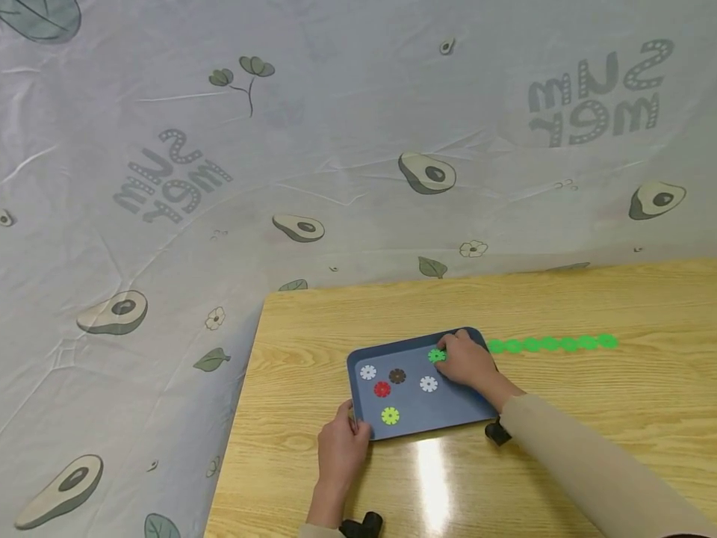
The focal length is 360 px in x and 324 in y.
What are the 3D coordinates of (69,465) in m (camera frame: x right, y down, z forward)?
(-0.406, 0.305, 0.493)

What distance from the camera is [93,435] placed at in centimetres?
52.9

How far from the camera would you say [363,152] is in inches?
22.43

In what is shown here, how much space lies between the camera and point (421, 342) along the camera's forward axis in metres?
0.717

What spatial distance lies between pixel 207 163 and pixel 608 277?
790mm

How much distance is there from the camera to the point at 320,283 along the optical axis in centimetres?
86.2

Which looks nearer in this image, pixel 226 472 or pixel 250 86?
pixel 250 86

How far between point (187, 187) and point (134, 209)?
88 millimetres

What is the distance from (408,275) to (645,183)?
17.64 inches

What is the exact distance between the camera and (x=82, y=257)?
0.477 m

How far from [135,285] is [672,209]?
2.947 feet

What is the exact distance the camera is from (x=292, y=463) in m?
0.625

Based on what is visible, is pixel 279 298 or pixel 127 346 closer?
pixel 127 346

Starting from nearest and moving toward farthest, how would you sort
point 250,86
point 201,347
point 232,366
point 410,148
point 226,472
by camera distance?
point 250,86 < point 410,148 < point 226,472 < point 201,347 < point 232,366

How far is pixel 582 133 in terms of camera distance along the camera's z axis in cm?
50.0

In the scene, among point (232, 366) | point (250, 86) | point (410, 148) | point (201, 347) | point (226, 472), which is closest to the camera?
point (250, 86)

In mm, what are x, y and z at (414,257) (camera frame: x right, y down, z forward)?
(121, -28, 771)

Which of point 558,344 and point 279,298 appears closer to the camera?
point 558,344

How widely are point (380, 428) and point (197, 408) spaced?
38.9cm

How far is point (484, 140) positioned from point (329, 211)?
0.298m

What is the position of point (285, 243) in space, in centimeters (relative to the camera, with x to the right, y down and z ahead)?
(-15.6, -6.0, 75.1)

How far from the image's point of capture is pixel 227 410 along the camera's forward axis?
82.7cm

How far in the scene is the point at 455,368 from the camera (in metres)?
0.604
